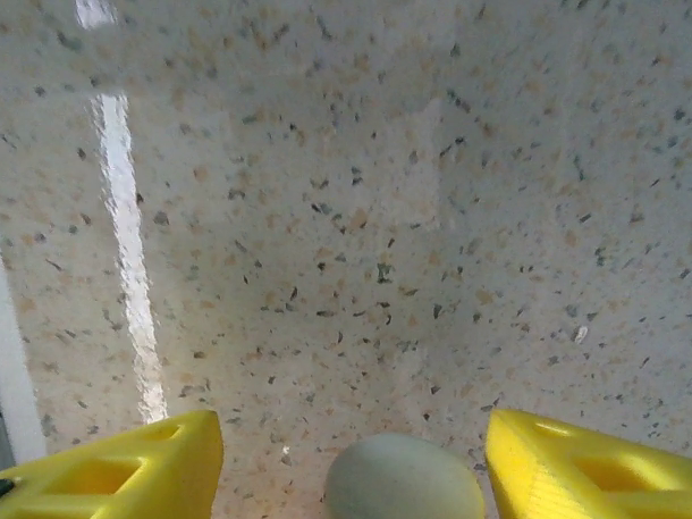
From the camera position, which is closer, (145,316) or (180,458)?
(180,458)

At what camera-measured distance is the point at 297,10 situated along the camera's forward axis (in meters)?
0.092

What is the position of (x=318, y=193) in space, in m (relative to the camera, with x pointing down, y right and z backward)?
(-0.015, -0.006, -0.102)

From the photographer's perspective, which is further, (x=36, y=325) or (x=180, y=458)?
(x=36, y=325)

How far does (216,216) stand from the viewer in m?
0.101

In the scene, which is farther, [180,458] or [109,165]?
[109,165]

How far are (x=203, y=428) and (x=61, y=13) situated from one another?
0.086 metres

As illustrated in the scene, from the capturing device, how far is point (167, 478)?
6.7cm

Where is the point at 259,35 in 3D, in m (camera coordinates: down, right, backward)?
(-0.046, -0.018, -0.092)

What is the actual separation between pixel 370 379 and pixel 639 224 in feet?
0.262

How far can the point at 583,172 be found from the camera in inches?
4.22

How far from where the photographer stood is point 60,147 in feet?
0.309

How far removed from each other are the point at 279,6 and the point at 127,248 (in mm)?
62

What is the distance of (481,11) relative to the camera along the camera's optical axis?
0.095 meters

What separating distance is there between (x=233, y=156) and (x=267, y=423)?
69mm

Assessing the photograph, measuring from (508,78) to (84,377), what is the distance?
0.405 ft

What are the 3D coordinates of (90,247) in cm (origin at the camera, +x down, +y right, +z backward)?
(-0.3, -5.8, -10.0)

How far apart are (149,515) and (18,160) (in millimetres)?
78

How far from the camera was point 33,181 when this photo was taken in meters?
0.096

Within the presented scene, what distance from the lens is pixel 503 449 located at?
3.30 inches

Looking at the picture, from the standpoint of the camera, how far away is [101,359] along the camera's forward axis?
108 millimetres
